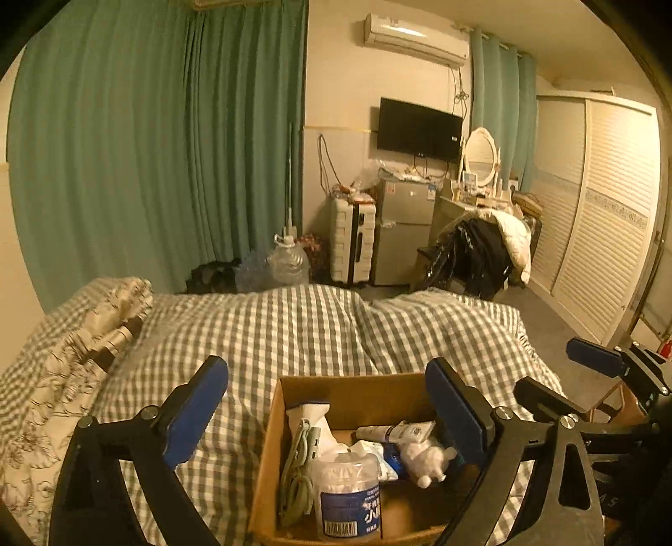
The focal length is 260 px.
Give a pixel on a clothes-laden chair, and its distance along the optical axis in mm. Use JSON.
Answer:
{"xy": [482, 251], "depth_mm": 1021}

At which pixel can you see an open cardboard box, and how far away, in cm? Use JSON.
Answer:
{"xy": [357, 390], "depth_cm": 27.8}

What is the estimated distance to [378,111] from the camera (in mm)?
1642

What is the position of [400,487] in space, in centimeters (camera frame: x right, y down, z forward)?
(8.8, 24.0, 23.1)

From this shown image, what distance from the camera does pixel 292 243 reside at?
1.557 metres

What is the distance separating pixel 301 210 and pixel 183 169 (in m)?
1.042

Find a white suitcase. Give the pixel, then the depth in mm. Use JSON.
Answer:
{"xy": [350, 239], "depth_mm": 1710}

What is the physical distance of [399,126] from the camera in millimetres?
1654

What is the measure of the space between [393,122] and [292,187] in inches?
38.18

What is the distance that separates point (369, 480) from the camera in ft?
0.583

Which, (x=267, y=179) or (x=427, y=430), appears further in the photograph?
(x=267, y=179)

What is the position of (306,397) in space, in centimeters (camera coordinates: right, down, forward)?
(-2.3, 12.7, 28.1)

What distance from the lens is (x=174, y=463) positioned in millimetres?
57

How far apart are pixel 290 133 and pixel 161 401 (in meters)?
2.019

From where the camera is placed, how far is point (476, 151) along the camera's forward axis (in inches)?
67.88

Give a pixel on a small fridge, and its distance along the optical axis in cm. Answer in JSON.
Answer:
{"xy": [402, 227], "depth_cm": 173.8}

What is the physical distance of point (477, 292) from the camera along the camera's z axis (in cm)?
113.0

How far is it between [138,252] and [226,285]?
31.20 inches

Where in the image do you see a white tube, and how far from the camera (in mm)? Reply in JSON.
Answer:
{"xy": [395, 430], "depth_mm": 280}

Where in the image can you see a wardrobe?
(600, 219)

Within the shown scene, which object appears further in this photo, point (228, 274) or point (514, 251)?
point (228, 274)

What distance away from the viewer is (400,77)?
148.6cm

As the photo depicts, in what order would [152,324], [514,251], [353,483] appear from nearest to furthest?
[353,483], [152,324], [514,251]
